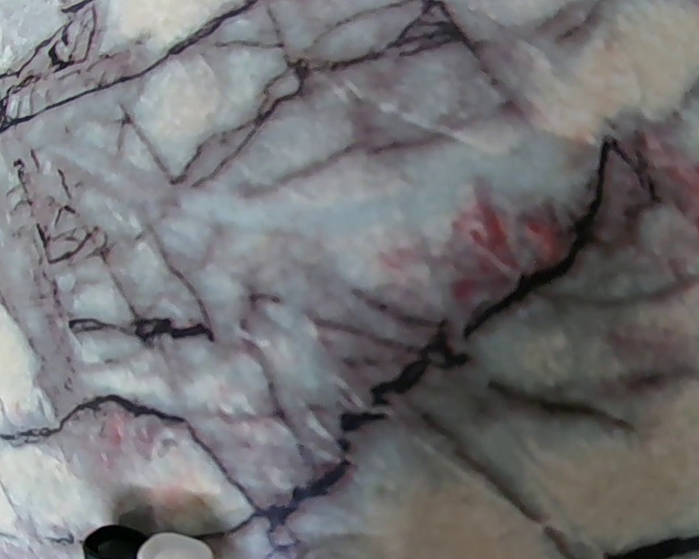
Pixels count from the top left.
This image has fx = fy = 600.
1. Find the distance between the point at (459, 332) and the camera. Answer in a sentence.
I'd estimate 9.3 centimeters.
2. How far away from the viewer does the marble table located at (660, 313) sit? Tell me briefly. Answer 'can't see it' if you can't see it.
Around 8.2 centimeters.
